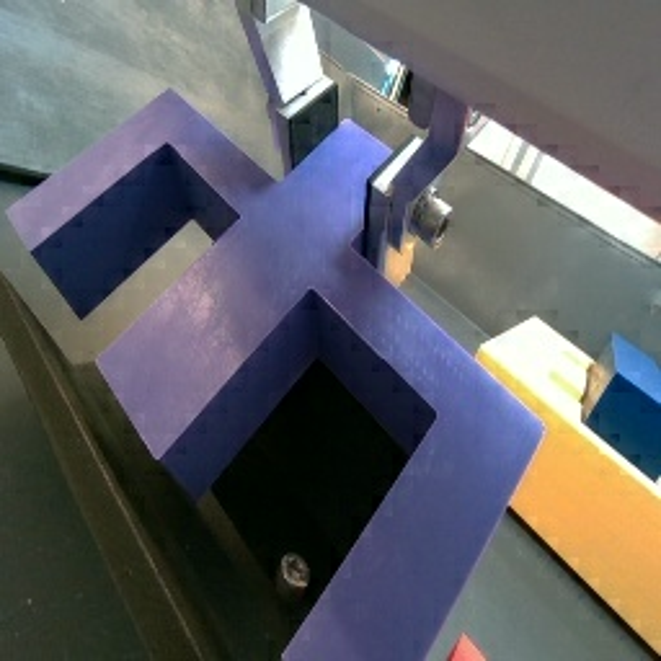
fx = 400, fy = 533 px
Question: Depth estimate for point x=362, y=342, please. Answer in cm. No need to be exact. Tell me briefly.
Answer: Point x=362, y=342 sits 11 cm from the camera.

Question: Does point x=184, y=584 lie beyond 20 cm of the camera? (Y/N)
Answer: N

Question: Say the depth of point x=76, y=561. Answer in cm. No need to be exact. Tell me briefly.
Answer: The camera sees point x=76, y=561 at a depth of 11 cm.

